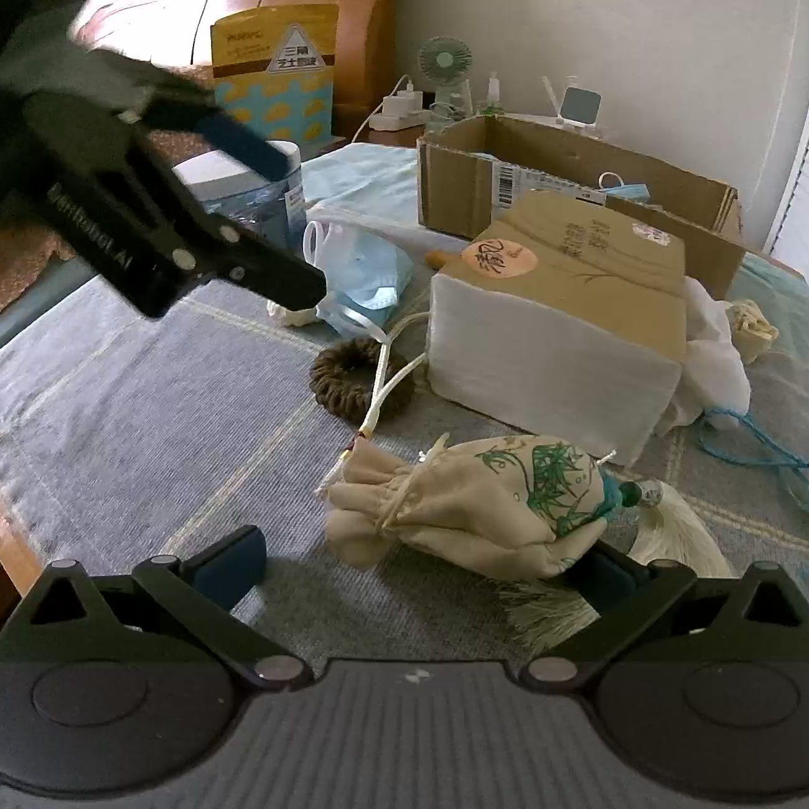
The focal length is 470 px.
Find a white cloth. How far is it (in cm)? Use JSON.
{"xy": [714, 380], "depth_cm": 17.9}
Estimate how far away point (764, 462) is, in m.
0.173
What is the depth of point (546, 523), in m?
0.108
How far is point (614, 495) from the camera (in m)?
0.119
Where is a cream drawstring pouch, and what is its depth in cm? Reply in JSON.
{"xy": [514, 506], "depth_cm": 10.7}
